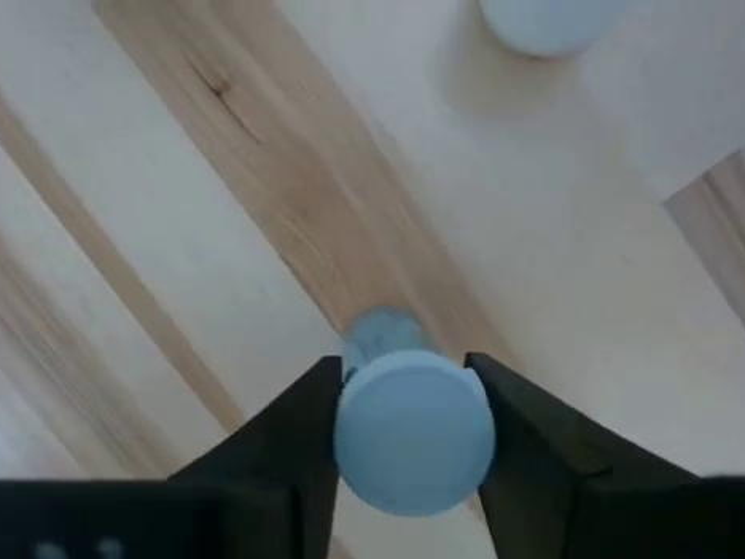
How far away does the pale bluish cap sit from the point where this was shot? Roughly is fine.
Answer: 8 cm
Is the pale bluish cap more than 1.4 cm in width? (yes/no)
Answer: Yes
